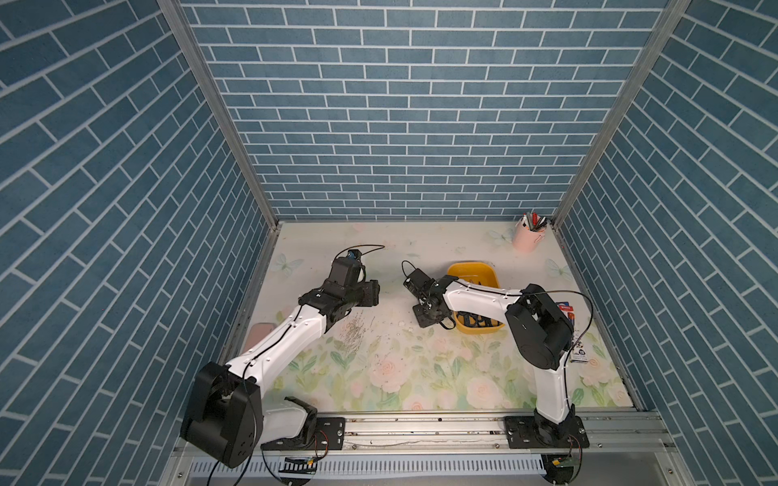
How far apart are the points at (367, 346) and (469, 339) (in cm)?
31.4
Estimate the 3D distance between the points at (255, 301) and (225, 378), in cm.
61.7
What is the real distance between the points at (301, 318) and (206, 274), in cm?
48.5
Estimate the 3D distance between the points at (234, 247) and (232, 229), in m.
0.06
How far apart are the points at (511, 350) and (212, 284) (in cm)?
90.9
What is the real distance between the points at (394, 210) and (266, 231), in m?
0.54
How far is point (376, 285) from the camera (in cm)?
78.4
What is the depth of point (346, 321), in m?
0.95
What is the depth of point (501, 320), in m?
0.58
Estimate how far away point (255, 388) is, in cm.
41.5
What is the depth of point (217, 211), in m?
0.91
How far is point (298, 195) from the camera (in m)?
1.17
